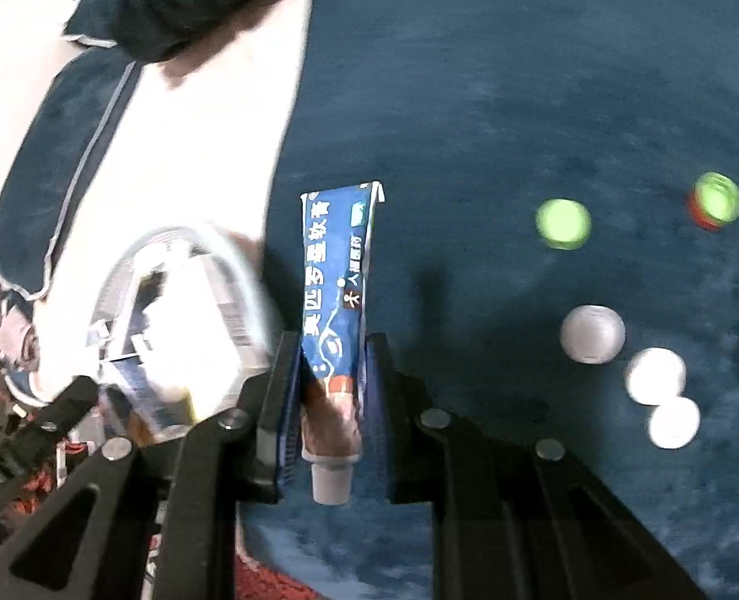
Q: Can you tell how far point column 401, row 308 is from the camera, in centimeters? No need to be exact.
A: It's about 26 centimeters away.
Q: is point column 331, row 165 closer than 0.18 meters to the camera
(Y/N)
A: N.
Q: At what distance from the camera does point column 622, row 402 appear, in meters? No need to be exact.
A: Depth: 0.18 meters.
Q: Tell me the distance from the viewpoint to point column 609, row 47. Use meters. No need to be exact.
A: Roughly 0.21 meters.
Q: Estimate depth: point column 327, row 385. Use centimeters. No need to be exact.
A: Maybe 11 centimeters.
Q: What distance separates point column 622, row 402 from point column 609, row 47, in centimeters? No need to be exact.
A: That's roughly 26 centimeters.
